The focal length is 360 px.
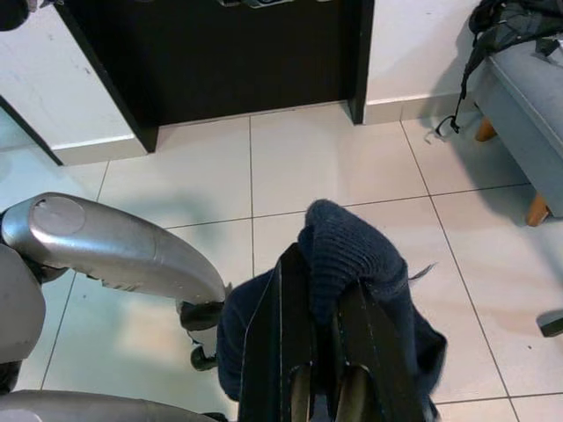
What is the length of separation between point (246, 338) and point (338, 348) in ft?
0.060

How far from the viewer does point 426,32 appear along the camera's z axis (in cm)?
105.8

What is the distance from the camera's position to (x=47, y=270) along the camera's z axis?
0.371 meters

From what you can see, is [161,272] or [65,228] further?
[161,272]

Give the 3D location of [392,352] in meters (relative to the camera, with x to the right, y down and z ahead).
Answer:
(0.022, 0.029, 0.069)

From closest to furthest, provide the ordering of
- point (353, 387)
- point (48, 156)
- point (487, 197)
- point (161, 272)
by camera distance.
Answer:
1. point (353, 387)
2. point (161, 272)
3. point (487, 197)
4. point (48, 156)

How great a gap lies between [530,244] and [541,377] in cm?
34.2

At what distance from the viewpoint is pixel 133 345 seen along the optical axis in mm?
937

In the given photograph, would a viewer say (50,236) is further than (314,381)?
Yes

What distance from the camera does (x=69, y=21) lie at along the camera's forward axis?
949 millimetres

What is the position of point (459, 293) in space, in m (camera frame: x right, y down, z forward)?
(0.471, 0.230, 0.927)

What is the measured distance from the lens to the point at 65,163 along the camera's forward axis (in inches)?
53.17

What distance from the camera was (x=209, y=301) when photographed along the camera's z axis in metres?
0.584

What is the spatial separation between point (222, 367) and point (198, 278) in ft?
1.310

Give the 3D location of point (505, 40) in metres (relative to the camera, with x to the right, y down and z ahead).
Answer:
(0.574, -0.418, 0.901)

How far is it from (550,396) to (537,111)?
638mm

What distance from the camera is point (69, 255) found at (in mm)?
369

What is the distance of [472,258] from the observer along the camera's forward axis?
0.971 m

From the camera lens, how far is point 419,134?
49.04 inches

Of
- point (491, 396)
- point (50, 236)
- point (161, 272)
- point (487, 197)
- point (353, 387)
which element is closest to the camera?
point (353, 387)

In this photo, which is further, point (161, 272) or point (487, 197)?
point (487, 197)

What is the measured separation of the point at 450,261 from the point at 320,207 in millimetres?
1004

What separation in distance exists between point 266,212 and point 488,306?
2.201 feet
